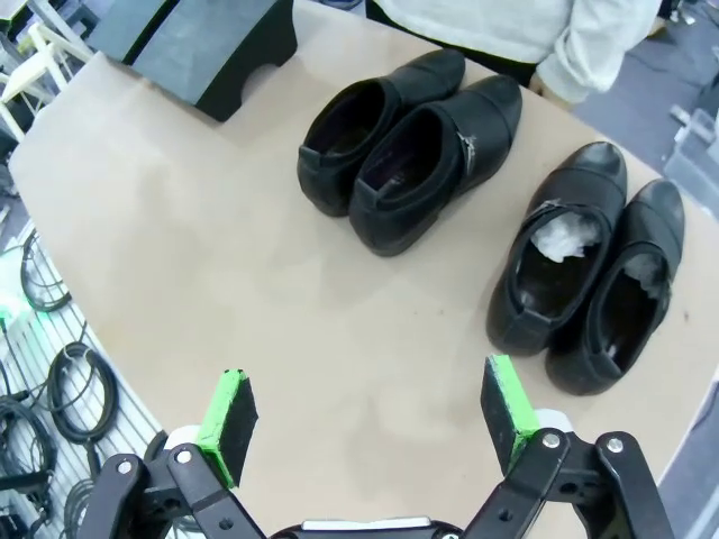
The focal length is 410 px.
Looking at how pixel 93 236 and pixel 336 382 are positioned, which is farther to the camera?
pixel 93 236

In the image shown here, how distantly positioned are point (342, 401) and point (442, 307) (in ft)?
0.44

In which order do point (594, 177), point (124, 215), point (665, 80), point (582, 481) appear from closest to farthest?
point (582, 481) → point (594, 177) → point (124, 215) → point (665, 80)

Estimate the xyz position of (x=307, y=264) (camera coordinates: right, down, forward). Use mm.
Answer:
(-56, -17, 429)

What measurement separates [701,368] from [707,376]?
0.01 metres

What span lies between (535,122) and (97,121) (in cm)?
70.0

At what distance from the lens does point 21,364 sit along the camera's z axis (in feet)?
2.05

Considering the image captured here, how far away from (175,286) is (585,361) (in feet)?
1.41

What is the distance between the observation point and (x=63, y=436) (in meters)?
0.55

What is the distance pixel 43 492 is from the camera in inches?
20.08

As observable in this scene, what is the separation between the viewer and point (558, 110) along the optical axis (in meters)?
0.44

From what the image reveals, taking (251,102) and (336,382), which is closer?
(336,382)

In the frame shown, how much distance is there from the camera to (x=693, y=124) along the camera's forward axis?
1310mm

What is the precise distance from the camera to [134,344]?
0.43 meters

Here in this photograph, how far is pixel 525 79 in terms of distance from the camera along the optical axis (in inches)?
21.00

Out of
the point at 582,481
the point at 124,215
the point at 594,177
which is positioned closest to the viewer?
the point at 582,481

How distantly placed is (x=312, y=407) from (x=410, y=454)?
0.10 meters

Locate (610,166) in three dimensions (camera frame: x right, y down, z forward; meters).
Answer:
(0.271, -0.123, 0.372)

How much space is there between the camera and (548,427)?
91mm

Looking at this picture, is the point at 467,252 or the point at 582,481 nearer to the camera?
the point at 582,481

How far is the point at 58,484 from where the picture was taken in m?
0.54

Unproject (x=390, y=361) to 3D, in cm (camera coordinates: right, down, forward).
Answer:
(2.9, 7.7, 38.6)

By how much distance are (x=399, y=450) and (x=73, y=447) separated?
60.4cm
